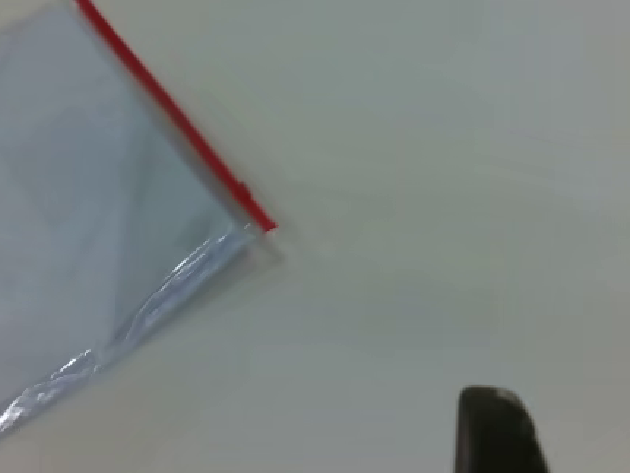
- nearer to lens (the bag seen at (27, 228) / the surface at (449, 432)): the surface at (449, 432)
